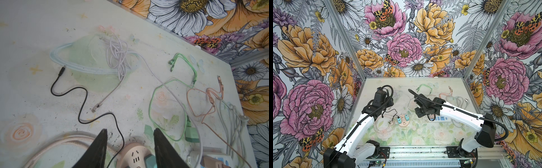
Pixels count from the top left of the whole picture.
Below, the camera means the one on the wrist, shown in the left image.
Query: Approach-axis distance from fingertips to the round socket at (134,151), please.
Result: 7.8 centimeters
